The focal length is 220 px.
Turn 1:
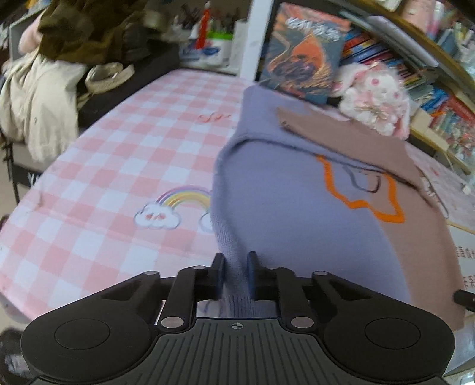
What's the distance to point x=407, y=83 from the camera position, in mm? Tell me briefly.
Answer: The range from the camera to point x=407, y=83 is 457 millimeters.
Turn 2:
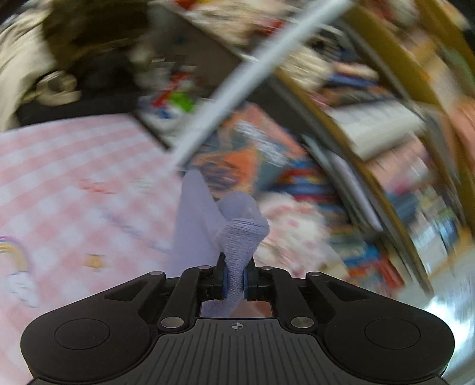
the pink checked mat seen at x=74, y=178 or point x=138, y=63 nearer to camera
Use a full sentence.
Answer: Of point x=138, y=63 and the pink checked mat seen at x=74, y=178, the one nearer the lens is the pink checked mat seen at x=74, y=178.
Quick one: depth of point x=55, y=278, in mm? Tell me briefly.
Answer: Point x=55, y=278 appears at a camera distance of 171 millimeters.
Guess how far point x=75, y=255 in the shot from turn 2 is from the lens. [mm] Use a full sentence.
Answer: The range from the camera to point x=75, y=255 in the shot from turn 2 is 210 millimeters.
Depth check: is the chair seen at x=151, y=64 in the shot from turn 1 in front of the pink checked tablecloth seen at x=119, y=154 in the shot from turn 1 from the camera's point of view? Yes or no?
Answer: no
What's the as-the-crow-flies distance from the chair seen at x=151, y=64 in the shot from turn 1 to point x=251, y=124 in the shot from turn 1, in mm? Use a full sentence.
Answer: The direct distance between the chair seen at x=151, y=64 in the shot from turn 1 and point x=251, y=124 in the shot from turn 1 works out to 286 millimeters.
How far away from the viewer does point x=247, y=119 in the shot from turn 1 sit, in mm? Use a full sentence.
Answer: Relative to the camera, point x=247, y=119 in the shot from turn 1 sits at a depth of 309 millimeters.
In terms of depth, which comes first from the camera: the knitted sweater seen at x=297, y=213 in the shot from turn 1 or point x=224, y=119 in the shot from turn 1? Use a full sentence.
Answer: Of the knitted sweater seen at x=297, y=213 in the shot from turn 1 and point x=224, y=119 in the shot from turn 1, the camera is closer to the knitted sweater seen at x=297, y=213 in the shot from turn 1.
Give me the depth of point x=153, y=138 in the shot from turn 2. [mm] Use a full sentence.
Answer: The camera is separated from point x=153, y=138 in the shot from turn 2 by 523 millimeters.
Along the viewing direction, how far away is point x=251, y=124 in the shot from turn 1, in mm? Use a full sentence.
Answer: Relative to the camera, point x=251, y=124 in the shot from turn 1 sits at a depth of 299 millimeters.
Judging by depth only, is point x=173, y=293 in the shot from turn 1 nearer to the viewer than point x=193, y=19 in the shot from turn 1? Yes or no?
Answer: yes
